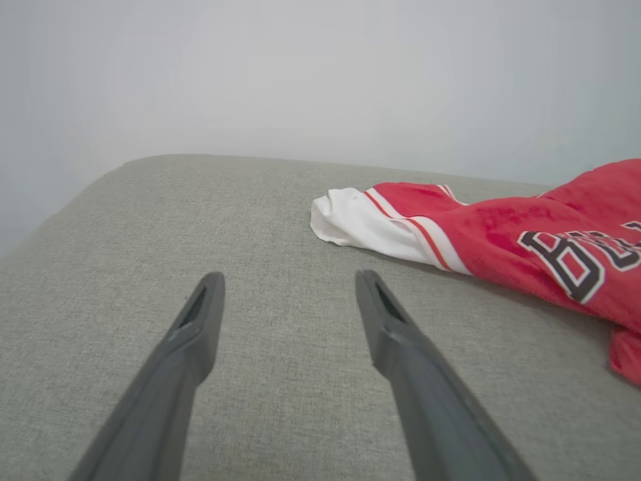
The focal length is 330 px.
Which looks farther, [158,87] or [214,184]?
[158,87]

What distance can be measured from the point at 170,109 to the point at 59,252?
343 millimetres

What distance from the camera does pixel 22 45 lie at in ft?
1.512

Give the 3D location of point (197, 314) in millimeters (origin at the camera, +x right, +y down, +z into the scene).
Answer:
(-32, 19, 85)

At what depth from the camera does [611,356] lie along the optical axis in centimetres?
21.6

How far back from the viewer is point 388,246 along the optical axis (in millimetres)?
266

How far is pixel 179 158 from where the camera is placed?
0.426 m

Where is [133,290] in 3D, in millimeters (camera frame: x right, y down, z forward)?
(-140, 38, 236)

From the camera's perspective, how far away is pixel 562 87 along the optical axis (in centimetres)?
50.0

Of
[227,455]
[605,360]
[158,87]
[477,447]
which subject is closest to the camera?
[477,447]

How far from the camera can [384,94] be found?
50.6 cm

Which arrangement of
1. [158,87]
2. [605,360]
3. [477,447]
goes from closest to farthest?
[477,447] < [605,360] < [158,87]

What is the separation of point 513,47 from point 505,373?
0.467 meters

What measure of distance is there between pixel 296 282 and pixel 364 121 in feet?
1.208

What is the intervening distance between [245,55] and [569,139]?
1.736 feet

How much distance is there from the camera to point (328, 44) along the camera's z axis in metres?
0.464

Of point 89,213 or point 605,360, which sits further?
point 89,213

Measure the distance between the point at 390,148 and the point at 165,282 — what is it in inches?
17.03

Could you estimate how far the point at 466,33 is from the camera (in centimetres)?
45.7

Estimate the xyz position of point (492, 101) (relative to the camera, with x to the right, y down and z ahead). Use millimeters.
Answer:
(261, -211, 512)

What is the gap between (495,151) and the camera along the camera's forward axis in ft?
1.835

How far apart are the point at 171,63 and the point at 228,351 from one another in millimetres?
472

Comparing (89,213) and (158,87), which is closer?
(89,213)
